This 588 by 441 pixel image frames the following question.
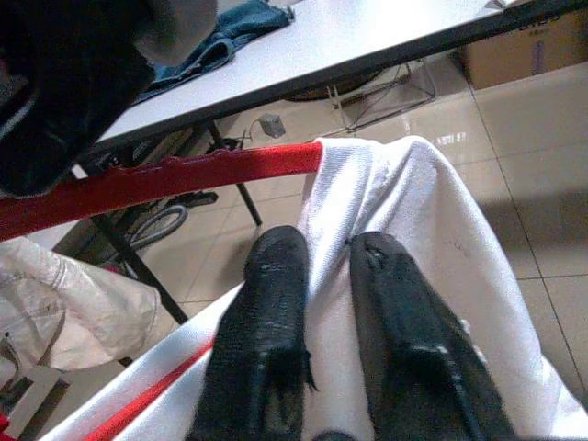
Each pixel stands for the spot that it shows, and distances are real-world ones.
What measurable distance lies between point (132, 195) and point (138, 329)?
2.315 ft

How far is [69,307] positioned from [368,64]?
0.598 meters

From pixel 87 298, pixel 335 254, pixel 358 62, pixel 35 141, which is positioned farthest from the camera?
pixel 87 298

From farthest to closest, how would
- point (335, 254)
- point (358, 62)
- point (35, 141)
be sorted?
point (358, 62), point (335, 254), point (35, 141)

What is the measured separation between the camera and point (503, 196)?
115.9 centimetres

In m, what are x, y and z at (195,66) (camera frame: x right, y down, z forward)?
(-0.189, -0.284, 0.687)

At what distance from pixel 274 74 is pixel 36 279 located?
1.595 ft

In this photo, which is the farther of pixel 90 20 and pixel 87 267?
pixel 87 267

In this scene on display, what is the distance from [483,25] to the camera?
0.393m

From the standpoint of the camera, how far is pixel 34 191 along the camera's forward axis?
6.8cm

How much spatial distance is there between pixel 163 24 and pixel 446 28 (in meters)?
0.406

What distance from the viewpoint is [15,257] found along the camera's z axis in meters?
0.566

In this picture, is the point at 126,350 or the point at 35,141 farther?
the point at 126,350

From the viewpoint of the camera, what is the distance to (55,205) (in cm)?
8.4

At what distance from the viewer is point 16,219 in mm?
82

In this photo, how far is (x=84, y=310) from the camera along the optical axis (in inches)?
25.04

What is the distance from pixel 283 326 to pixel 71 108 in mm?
54

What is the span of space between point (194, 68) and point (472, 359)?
731mm

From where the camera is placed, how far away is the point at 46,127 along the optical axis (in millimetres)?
66

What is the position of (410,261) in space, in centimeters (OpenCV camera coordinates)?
(2.3, 0.8, 7.9)

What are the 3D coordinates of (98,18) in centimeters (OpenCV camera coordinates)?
(-3.5, -3.6, 6.6)

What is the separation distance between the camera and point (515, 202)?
112.1 cm

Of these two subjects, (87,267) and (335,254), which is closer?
(335,254)
